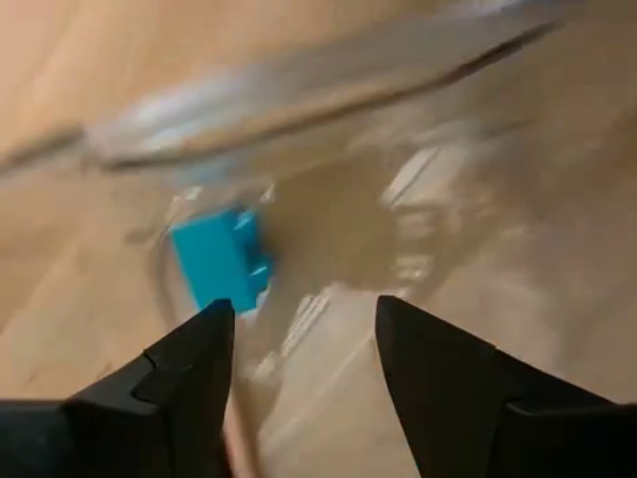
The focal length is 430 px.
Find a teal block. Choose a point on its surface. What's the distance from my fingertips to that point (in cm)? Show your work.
Where the fingertips would meet: pixel (309, 317), depth ≈ 11.0 cm
Teal block: pixel (220, 259), depth ≈ 14.6 cm
Forward = object depth - fingertip depth = 14.6 - 11.0 = 3.6 cm
Right of the fingertips ≈ -2.7 cm
Down from the fingertips ≈ -1.3 cm
Straight-line distance = √(forward² + right² + down²) = √(3.6² + (-2.7)² + (-1.3)²) = 4.7 cm
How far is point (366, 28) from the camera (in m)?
0.15
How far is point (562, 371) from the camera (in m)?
0.17
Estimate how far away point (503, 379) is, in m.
0.06
